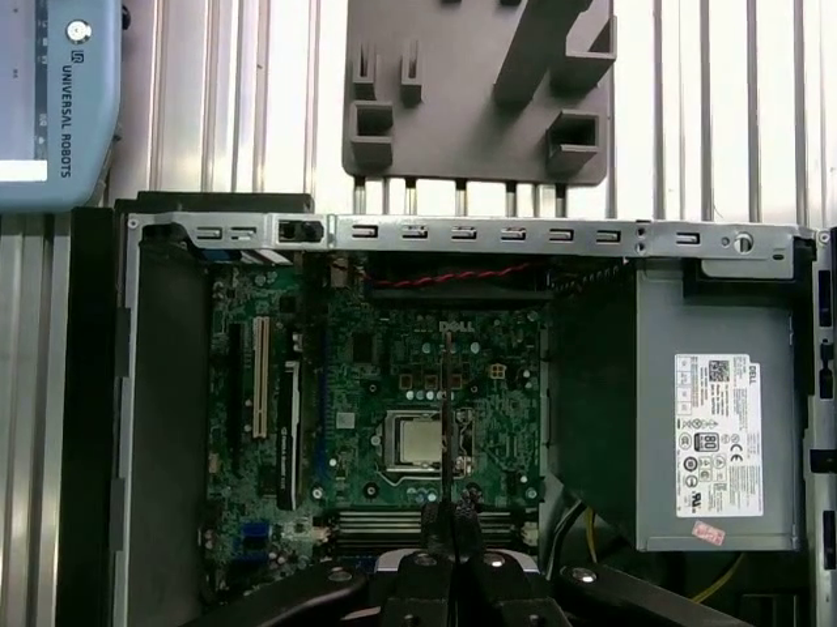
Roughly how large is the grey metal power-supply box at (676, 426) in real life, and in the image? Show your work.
True size ≈ 13.7 cm
Edges: (675, 264), (678, 550)
Apparent size = √((678 - 675)² + (550 - 264)²) = 286 px
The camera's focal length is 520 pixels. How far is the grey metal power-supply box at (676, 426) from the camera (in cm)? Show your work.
Distance from the camera = focal length · true size / apparent size = 520 · 13.7 / 286 = 24.9 cm
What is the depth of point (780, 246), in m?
0.239
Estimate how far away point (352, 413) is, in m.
0.383
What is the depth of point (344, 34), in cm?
40.7
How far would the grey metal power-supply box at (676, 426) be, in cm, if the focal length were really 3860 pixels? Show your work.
Distance from the camera = focal length · true size / apparent size = 3860 · 13.7 / 286 = 184.9 cm
